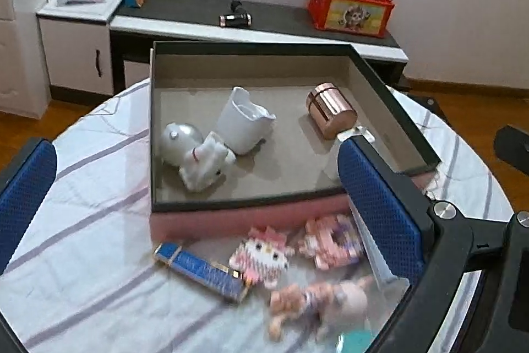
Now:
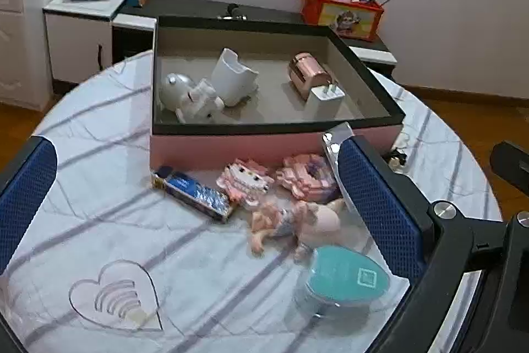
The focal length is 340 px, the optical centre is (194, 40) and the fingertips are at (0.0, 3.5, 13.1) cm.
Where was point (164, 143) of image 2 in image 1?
[167, 221]
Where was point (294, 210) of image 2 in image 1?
[319, 295]
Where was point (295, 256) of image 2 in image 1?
[317, 337]
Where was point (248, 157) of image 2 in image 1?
[265, 224]
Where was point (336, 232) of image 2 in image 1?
[363, 313]
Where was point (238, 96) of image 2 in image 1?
[251, 144]
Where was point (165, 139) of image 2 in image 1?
[168, 217]
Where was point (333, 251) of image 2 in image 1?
[359, 334]
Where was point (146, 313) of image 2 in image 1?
out of view
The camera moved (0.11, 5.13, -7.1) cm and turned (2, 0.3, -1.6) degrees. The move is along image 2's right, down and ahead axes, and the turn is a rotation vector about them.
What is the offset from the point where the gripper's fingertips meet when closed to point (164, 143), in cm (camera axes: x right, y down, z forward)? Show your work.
In image 1: (167, 221)
Lens distortion: too large to triangulate
Depth ≈ 29.8 cm
Right of the camera ≈ -2.7 cm
Down from the camera ≈ 9.4 cm
From the fingertips = (right, down, depth) − fingertips = (-2.7, 9.4, 29.8) − (0.0, 3.5, 13.1) = (-2.7, 5.9, 16.7) cm
Between the fingers? no
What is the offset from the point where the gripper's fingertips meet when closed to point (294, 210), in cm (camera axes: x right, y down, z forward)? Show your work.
In image 1: (319, 295)
Lens distortion: too large to triangulate
Depth ≈ 24.4 cm
Right of the camera ≈ 8.1 cm
Down from the camera ≈ 13.9 cm
From the fingertips = (right, down, depth) − fingertips = (8.1, 13.9, 24.4) − (0.0, 3.5, 13.1) = (8.1, 10.4, 11.3) cm
Between the fingers? no
